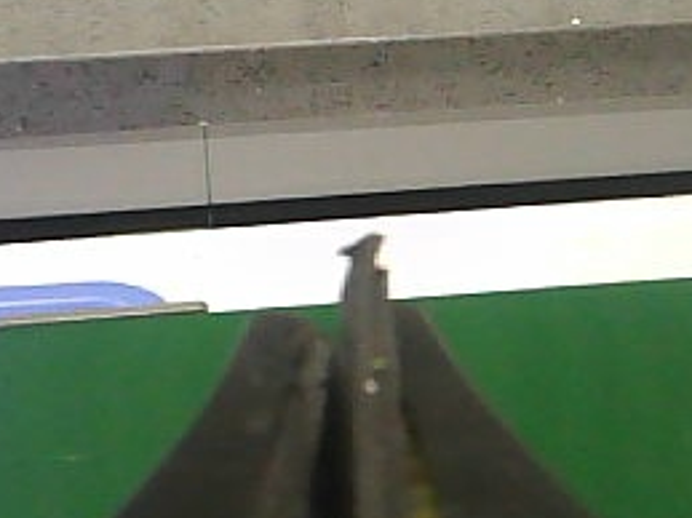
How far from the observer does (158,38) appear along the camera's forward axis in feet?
1.95

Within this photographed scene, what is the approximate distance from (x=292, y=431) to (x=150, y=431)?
316mm

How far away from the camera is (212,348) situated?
17.23 inches

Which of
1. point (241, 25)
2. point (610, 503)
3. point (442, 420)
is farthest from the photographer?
point (241, 25)

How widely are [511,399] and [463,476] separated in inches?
12.95

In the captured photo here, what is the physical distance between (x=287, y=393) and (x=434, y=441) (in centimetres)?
1.4

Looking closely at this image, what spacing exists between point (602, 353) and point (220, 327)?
0.13 m

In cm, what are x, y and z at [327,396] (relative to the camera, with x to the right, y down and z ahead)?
(-0.2, 1.1, 10.8)

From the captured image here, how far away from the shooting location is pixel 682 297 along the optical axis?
1.485 ft

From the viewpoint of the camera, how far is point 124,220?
0.64m

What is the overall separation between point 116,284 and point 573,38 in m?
0.23

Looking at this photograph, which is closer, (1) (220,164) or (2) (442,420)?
(2) (442,420)

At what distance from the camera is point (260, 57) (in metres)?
0.59

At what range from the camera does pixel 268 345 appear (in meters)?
0.11

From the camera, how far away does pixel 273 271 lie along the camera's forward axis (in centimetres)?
60.2

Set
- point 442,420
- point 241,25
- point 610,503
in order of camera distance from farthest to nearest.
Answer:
point 241,25 > point 610,503 > point 442,420

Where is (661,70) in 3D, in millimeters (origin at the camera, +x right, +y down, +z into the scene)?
(147, -87, 605)

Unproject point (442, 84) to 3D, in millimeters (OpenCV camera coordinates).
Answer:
(45, -81, 604)

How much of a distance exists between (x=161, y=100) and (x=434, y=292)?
15.2cm

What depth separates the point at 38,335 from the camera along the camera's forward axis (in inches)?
17.49

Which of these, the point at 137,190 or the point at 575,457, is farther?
the point at 137,190

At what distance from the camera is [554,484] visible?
0.09 m
